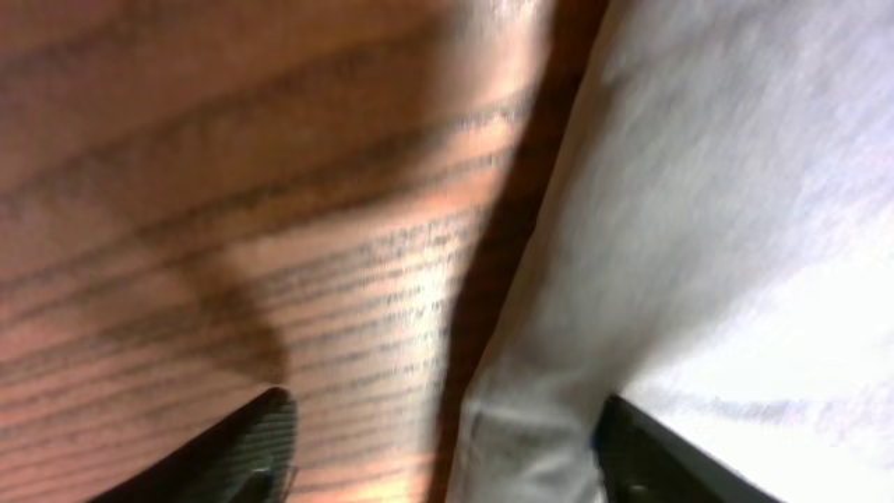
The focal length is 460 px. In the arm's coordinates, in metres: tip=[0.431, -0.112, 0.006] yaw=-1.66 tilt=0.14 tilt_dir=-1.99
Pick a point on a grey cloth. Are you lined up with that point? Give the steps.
Grey cloth: at (700, 301)
Going straight down, the gripper lands at: (437, 366)
Error right in the picture ≈ 0.055 m
Error up in the picture ≈ 0.020 m
Picture right, in the arm's axes = (cos(yaw), sin(yaw)) = (cos(-1.66), sin(-1.66)) = (-0.089, -0.996)
Picture up, in the arm's axes = (-sin(yaw), cos(yaw)) = (0.996, -0.089)
Move = error right * picture right + error up * picture up = 0.055 * (-0.089, -0.996) + 0.020 * (0.996, -0.089) = (0.015, -0.057) m
Goal = tip + move = (0.431, -0.112) + (0.015, -0.057) = (0.446, -0.169) m
Length of the move = sqrt(0.015^2 + (-0.057)^2) = 0.059 m
Lined up (within 0.02 m)? 0.059 >= 0.02, so no
